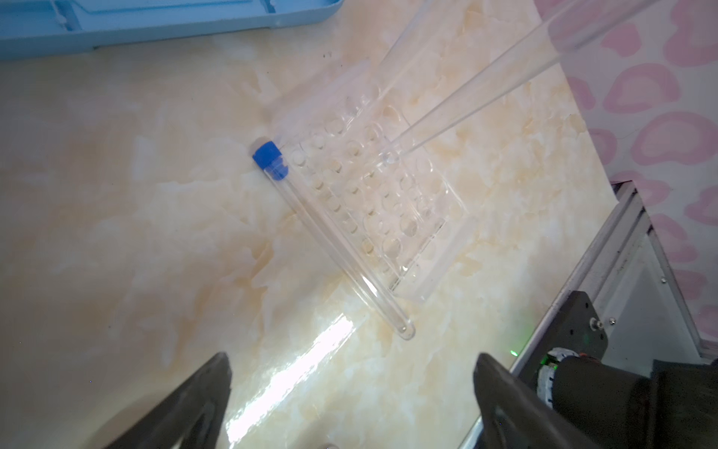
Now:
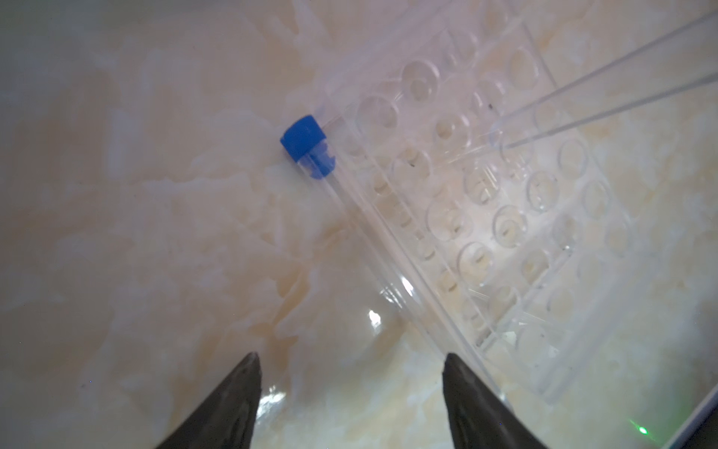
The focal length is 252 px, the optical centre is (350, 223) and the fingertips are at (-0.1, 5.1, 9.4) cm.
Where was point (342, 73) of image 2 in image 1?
[290, 116]
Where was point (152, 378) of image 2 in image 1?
[162, 319]
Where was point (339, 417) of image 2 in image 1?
[298, 343]
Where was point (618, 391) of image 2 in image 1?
[485, 317]
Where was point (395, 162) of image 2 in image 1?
[327, 171]
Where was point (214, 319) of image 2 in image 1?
[207, 276]
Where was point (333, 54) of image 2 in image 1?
[284, 105]
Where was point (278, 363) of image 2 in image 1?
[254, 306]
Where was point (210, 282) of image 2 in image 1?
[204, 250]
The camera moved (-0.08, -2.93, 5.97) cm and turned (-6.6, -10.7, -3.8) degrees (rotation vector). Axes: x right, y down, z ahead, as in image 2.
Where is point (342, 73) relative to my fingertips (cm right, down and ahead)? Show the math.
In image 1: (290, 116)
Lens distortion: small
Without the rotation = (290, 116) rotated by (6.6, 10.7, 3.8) degrees = (344, 81)
Disparity in y = 81 - 73 = 8 px, too small to triangulate
Depth: about 10.9 cm
Right of the camera: about -0.3 cm
Down from the camera: about -6.1 cm
From the fingertips = (right, down, depth) - fingertips = (-0.3, -6.1, 10.9) - (-0.1, 5.1, 9.4) = (-0.2, -11.2, 1.5) cm
If I closed now, would that point be between the fingertips? no
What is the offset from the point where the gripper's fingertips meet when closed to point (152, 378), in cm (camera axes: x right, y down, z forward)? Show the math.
In image 1: (162, 319)
Lens distortion: small
Without the rotation = (162, 319) rotated by (6.6, 10.7, 3.8) degrees = (227, 269)
Disparity in y = 269 - 378 = -109 px
Pixels from centre = 269 - 223 = 46 px
Depth = (focal length * move down - pixels from centre * move ahead) / disparity = (252 * (-2.93) - 46 * 5.97) / (-109) = (-738.36 - 274.62) / (-109) = -1012.98 / (-109) = 9.3 cm
Right of the camera: about -7.3 cm
Down from the camera: about 5.3 cm
From the fingertips = (right, down, depth) - fingertips = (-7.3, 5.3, 9.3) - (-0.1, 5.1, 9.4) = (-7.2, 0.2, -0.1) cm
If I closed now, would that point be between the fingertips? no
